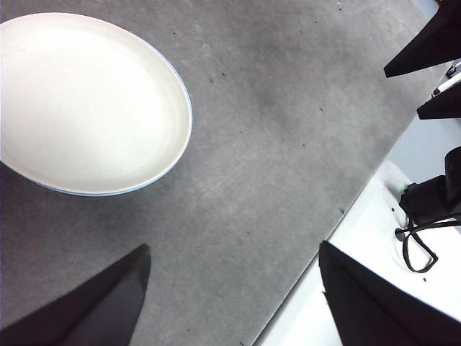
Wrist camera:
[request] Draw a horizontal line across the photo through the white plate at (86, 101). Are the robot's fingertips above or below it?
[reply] below
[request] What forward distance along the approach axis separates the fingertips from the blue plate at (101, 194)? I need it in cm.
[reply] 15.9 centimeters
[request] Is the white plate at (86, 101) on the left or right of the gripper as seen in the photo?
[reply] left
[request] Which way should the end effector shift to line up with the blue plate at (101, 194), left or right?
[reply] left
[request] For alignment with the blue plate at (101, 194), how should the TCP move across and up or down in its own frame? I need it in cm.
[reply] left by 12.0 centimeters, then down by 4.7 centimeters
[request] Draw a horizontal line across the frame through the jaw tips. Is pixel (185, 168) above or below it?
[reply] above
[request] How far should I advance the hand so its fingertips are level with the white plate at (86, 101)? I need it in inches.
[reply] 9.6 inches
